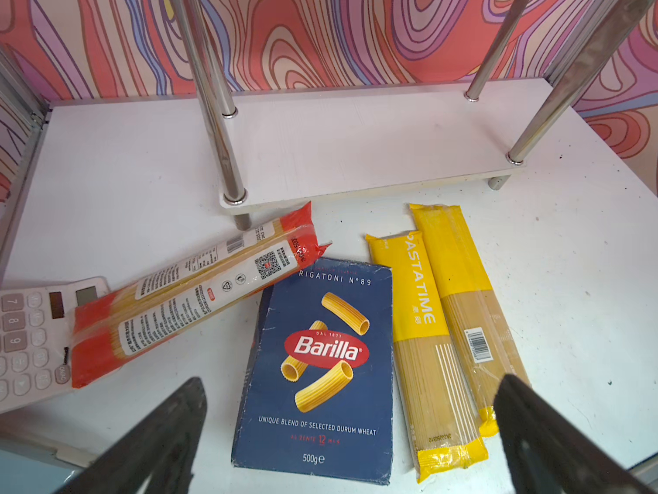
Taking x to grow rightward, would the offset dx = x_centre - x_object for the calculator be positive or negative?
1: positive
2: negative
1
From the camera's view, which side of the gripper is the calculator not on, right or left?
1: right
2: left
1
